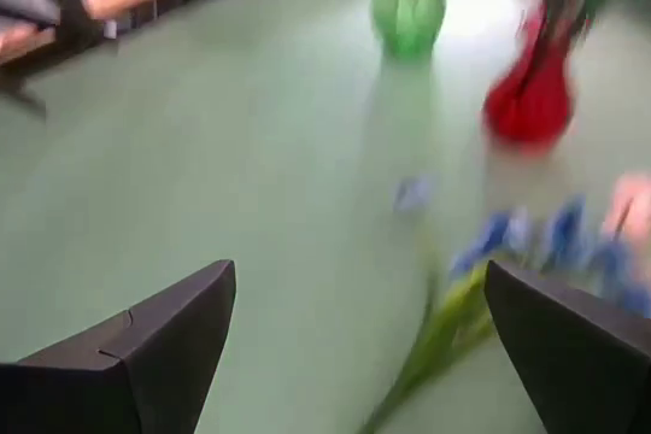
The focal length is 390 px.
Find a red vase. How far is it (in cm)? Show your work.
Pixel: (529, 104)
Edge pixels: (509, 146), (565, 38)
Span in the image = √((565 - 509)² + (146 - 38)²) = 122 px
Real span ≈ 8.5 cm
Distance = focal length × real span / span in the image = 390 × 8.5 / 122 = 27.2 cm
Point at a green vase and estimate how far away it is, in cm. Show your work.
Pixel: (405, 18)
Edge pixels: (376, 28), (439, 28)
Span in the image = 439 - 376 = 63 px
Real span ≈ 5.9 cm
Distance = focal length × real span / span in the image = 390 × 5.9 / 63 = 36.5 cm
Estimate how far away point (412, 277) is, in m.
0.29
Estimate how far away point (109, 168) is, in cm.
40.8
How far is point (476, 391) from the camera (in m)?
0.24
